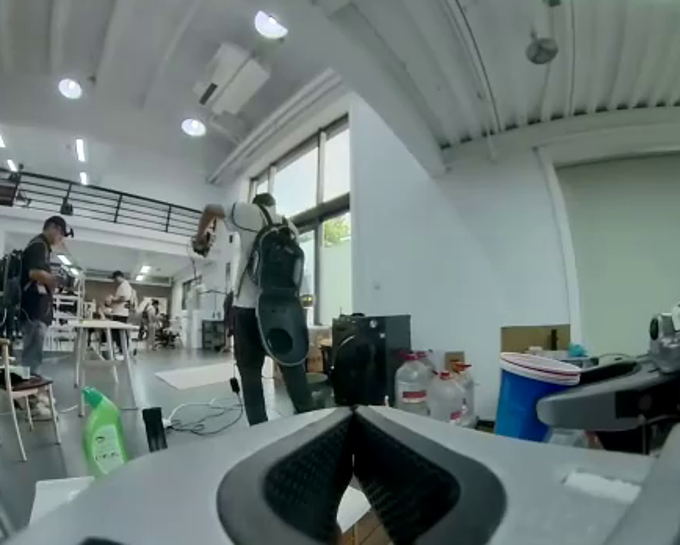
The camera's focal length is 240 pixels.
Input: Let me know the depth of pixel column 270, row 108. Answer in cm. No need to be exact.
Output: ~451cm
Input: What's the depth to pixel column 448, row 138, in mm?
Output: ~2151mm
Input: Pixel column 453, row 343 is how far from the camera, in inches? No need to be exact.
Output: ~84in
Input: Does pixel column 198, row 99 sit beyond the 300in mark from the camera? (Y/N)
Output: N
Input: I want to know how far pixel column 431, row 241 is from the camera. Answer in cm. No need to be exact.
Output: ~240cm
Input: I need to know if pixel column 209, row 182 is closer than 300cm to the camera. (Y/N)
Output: N
